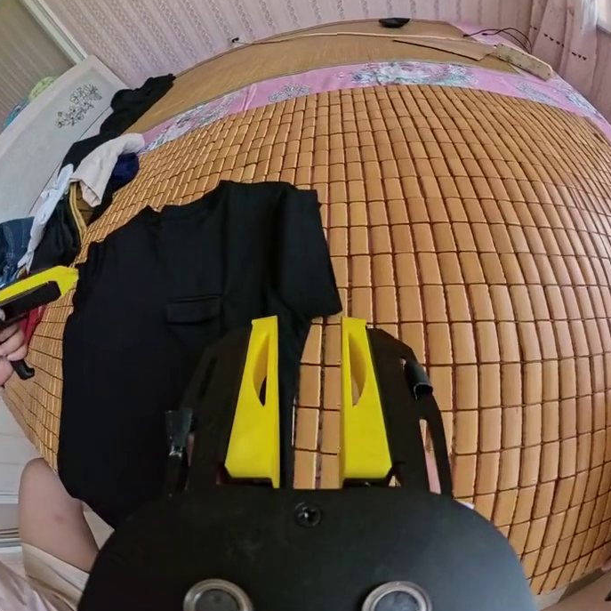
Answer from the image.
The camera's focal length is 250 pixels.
Between the spot at pixel [341, 101] and the spot at pixel [230, 454], the one that lies farther from the camera is the spot at pixel [341, 101].
From where the picture was taken, the spot at pixel [258, 494] is about 4.5 centimeters away.
As the crow flies, the spot at pixel [432, 204] to the spot at pixel [306, 116] is 31.4 centimeters.
